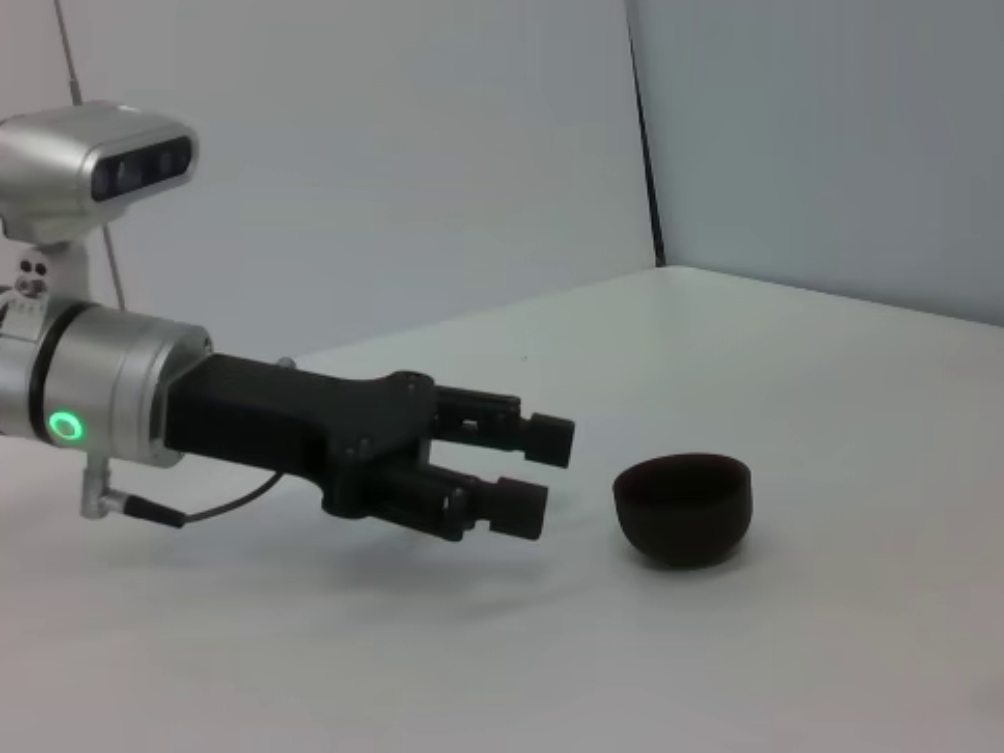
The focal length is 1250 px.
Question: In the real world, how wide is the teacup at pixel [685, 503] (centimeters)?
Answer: 4.9 cm

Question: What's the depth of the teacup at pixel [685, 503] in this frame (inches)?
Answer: 18.8 in

